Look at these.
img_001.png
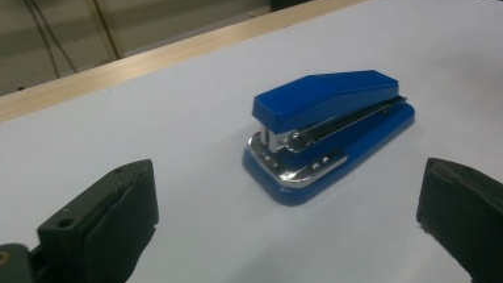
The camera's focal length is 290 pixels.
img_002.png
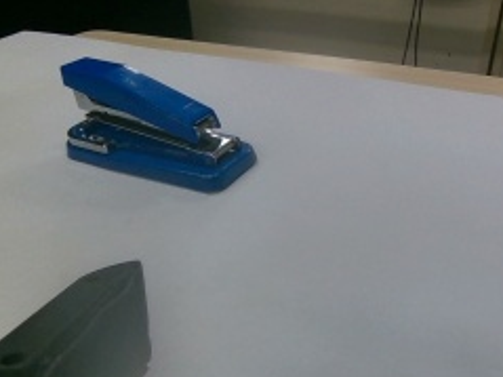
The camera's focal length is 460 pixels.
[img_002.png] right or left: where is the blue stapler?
left

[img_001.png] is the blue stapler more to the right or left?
right

